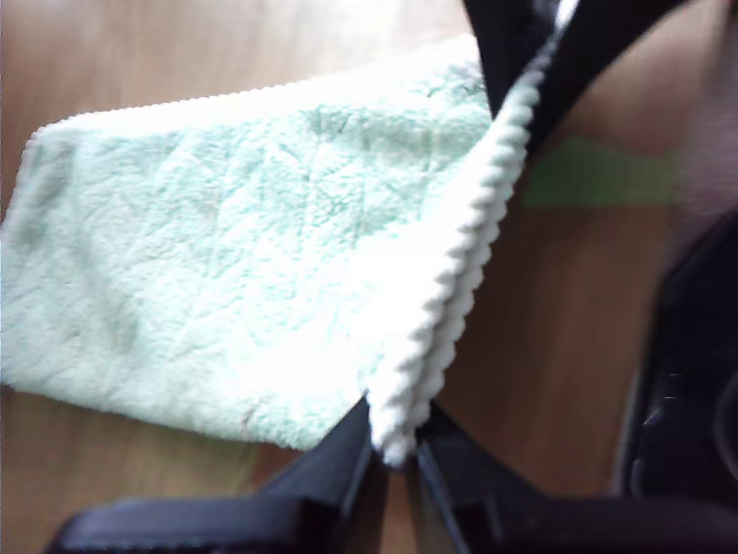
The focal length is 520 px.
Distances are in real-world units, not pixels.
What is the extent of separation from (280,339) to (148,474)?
9.1 cm

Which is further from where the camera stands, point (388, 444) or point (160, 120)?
point (160, 120)

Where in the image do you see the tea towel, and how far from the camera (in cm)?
(218, 277), 20.3 cm

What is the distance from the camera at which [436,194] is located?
16.3cm

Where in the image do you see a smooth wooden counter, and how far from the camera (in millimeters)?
(209,46), 248 millimeters

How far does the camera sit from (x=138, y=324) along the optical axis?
21.5 cm

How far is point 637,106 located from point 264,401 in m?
0.145

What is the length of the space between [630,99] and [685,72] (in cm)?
1.5

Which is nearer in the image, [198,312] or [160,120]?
[198,312]

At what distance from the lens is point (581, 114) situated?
6.07 inches

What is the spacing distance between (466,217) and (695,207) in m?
0.069

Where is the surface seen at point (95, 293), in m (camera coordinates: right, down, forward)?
(-0.127, 0.005, 0.236)

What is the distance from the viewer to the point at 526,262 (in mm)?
155

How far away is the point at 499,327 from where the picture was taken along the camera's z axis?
15.5 centimetres

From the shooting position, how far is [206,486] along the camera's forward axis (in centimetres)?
20.0

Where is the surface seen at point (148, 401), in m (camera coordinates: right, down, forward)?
(-0.090, 0.046, 0.206)

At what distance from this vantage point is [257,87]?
223 millimetres

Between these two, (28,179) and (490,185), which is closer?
(490,185)

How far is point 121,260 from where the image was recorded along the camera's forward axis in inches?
9.00
